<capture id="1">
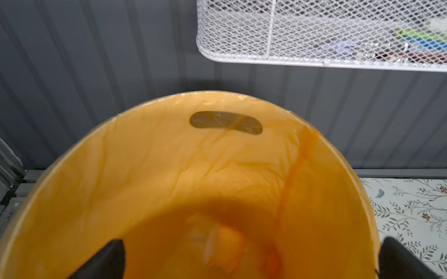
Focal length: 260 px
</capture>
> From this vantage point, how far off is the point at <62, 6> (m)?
Approximately 0.336 m
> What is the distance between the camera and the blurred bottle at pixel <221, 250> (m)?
Approximately 0.371 m
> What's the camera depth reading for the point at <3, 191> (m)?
Approximately 0.603 m
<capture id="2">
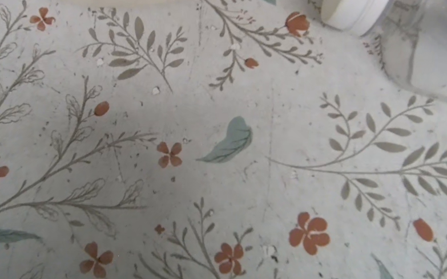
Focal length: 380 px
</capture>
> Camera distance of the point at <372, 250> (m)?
Approximately 0.183 m
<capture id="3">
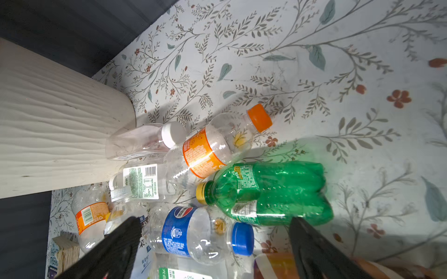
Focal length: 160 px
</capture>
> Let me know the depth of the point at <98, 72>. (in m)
Approximately 0.490 m
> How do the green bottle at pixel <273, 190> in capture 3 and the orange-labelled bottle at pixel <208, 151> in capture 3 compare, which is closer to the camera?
The green bottle
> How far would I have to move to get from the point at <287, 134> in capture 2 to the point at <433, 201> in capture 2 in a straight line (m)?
Approximately 0.067 m
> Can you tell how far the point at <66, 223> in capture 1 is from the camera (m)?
Approximately 0.248 m
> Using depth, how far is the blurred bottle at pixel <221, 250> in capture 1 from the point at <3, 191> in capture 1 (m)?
Approximately 0.510 m
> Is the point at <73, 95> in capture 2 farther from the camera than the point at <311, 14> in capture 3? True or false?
False
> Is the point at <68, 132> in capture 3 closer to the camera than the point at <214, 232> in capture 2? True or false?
False
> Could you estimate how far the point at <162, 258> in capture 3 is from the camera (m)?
Approximately 0.249 m
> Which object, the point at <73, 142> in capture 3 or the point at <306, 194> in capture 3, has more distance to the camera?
The point at <73, 142> in capture 3
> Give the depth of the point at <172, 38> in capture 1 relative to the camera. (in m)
Approximately 0.364 m
